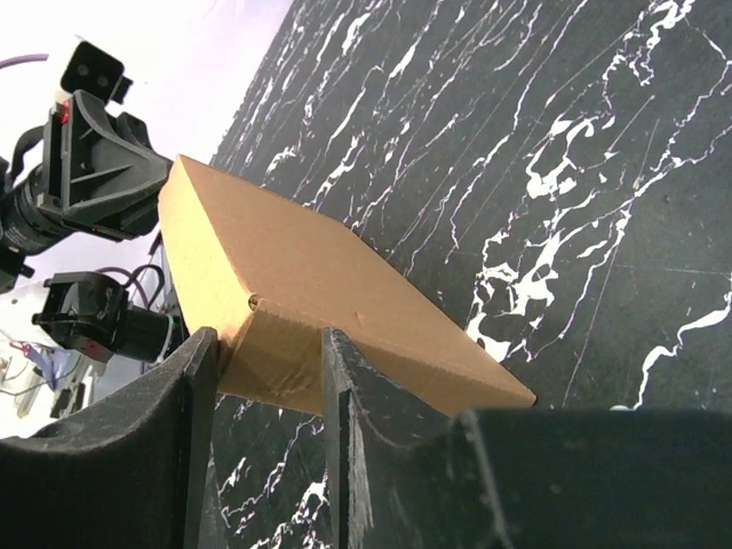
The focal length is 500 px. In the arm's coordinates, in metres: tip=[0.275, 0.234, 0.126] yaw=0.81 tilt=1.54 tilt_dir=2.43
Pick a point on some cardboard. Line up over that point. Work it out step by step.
Cardboard: pixel (280, 277)
Where the gripper would land: (271, 338)
Gap right in the picture: about -0.005 m
Gap up in the picture: about 0.028 m
Picture right, in the arm's axes = (cos(yaw), sin(yaw)) = (cos(0.81), sin(0.81)) = (0.689, 0.724)
Picture up, in the arm's axes = (-sin(yaw), cos(yaw)) = (-0.724, 0.689)
Move = gap right * picture right + gap up * picture up = -0.005 * (0.689, 0.724) + 0.028 * (-0.724, 0.689) = (-0.024, 0.016) m
Target = tip + move = (0.275, 0.234) + (-0.024, 0.016) = (0.251, 0.250) m
Length of the move = sqrt((-0.024)^2 + 0.016^2) = 0.029 m
Lined up already (within 0.02 m)? 0.029 >= 0.02, so no
